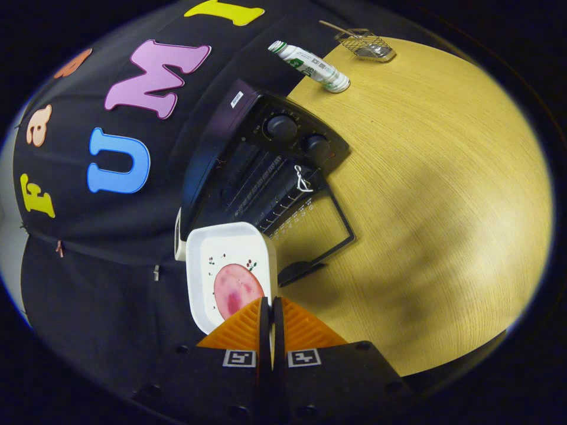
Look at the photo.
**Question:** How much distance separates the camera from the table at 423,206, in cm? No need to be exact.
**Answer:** 20 cm

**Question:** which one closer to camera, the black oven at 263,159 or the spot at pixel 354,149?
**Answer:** the spot at pixel 354,149

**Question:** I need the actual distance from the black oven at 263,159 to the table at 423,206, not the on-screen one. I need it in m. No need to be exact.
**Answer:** 0.33 m

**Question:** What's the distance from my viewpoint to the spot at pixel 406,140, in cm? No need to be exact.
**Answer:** 22 cm

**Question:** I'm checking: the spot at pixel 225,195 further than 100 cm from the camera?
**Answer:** no

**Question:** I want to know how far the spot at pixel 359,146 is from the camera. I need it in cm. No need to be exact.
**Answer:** 29 cm

